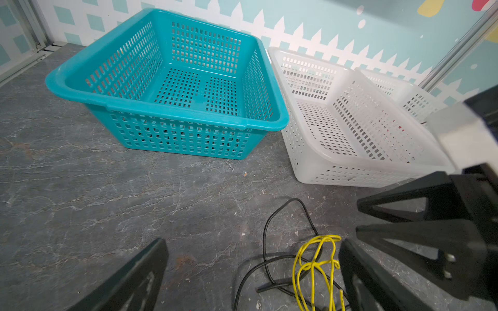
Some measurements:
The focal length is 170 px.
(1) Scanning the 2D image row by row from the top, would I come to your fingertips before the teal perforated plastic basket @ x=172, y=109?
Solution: No.
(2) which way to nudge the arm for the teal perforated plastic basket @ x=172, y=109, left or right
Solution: Aligning the TCP with the teal perforated plastic basket requires a shift to the left.
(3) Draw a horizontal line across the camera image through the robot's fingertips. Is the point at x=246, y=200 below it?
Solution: No.
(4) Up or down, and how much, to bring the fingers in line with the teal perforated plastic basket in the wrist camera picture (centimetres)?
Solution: In the tool frame, the up-or-down offset from the tool line to the teal perforated plastic basket is 4.1cm up.
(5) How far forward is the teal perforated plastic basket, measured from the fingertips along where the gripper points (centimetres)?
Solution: The forward distance from the fingertips along the gripper's pointing direction to the teal perforated plastic basket is 12.2cm.
